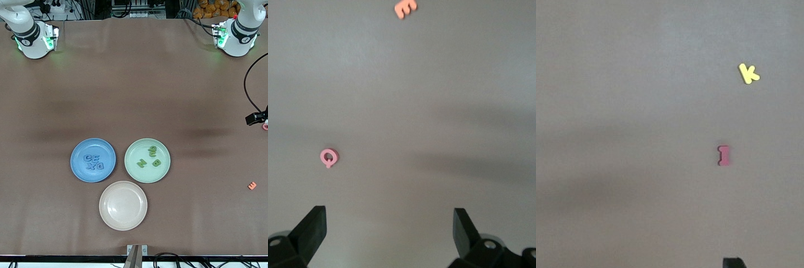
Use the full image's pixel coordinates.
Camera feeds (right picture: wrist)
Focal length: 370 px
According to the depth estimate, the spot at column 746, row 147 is 61 cm from the camera.
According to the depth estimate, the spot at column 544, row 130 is 59 cm from the camera.
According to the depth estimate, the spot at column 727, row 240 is 63 cm from the camera.
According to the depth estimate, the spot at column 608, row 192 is 61 cm from the camera.
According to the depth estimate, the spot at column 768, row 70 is 60 cm from the camera.
